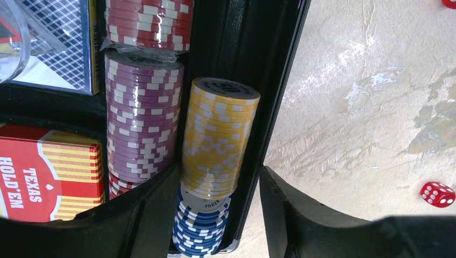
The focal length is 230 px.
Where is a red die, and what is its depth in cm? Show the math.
Location: (437, 193)
Opposite edges: (432, 205), (443, 184)
Size in pixels = sqrt((443 - 432)^2 + (205 - 184)^2) = 24 px
True size ≈ 2.2 cm
Distance from the camera = focal length * true size / size in pixels = 230 * 2.2 / 24 = 21.1 cm
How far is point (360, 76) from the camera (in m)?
0.167
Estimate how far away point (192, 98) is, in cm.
12.5
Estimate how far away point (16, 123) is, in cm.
13.9
